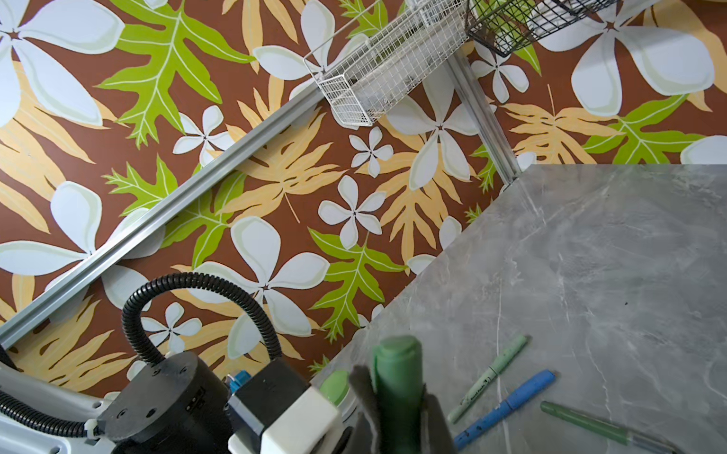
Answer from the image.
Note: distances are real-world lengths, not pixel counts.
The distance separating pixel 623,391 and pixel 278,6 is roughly 73 centimeters.
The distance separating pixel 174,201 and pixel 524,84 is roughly 67 centimeters.
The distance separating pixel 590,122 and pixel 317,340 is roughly 67 centimeters.
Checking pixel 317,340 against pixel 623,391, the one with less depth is pixel 623,391.
